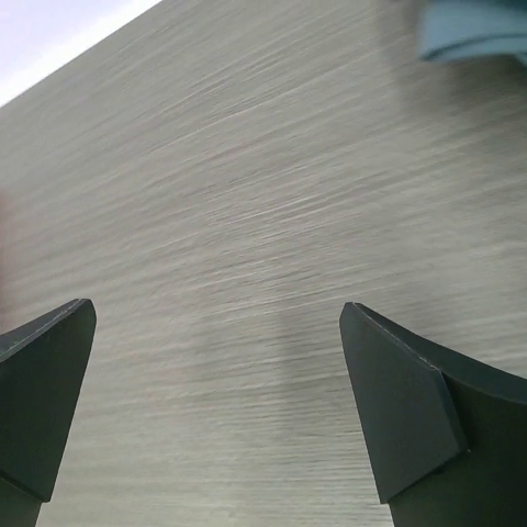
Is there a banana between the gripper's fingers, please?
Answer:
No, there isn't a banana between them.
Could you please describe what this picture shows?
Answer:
It shows a greyish, wood-grained surface seen between two dark gripper fingers, with part of a folded blue-grey cloth in the top right corner and a bright white area in the top left.
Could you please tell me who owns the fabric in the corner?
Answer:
I can't tell who owns it from this photo.
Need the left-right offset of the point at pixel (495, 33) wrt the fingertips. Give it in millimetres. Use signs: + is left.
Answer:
-111
